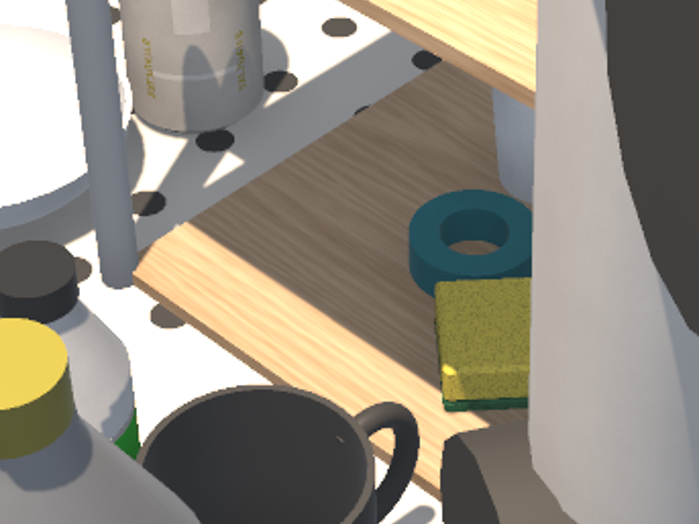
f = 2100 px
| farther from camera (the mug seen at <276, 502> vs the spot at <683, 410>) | the mug seen at <276, 502> |
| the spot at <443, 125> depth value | 103.9 cm |
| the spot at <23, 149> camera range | 103.8 cm |
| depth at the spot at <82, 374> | 74.4 cm |
